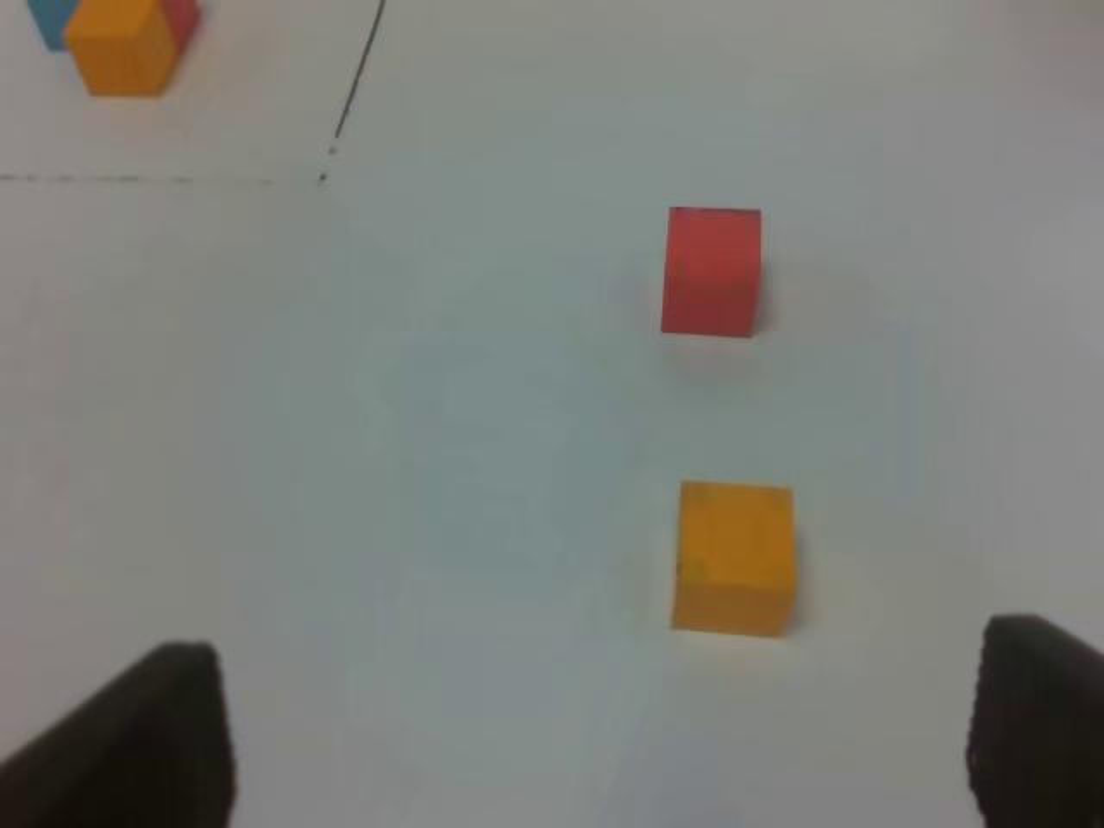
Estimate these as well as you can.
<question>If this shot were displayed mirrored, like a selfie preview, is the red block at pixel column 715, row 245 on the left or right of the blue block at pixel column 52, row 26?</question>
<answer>left</answer>
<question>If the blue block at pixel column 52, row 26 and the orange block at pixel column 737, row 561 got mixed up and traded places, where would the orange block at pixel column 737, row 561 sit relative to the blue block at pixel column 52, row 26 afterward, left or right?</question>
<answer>left</answer>
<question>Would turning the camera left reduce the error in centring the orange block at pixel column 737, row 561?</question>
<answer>no</answer>
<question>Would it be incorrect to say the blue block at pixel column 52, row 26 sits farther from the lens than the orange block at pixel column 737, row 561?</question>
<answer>no</answer>
